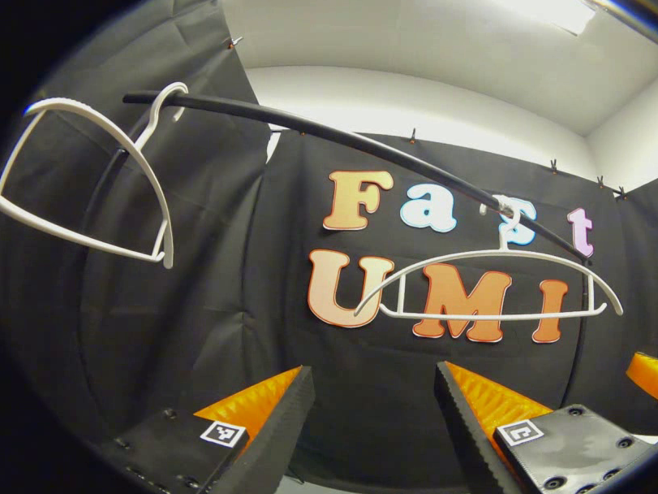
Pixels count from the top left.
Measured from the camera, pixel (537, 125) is 1474 mm away.
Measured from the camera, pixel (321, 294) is 935 mm away.
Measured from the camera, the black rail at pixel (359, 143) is 252 mm away.
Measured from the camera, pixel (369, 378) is 761 mm away.
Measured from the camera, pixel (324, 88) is 1630 mm away.
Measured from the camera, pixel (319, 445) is 689 mm away.
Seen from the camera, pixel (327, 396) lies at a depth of 767 mm.
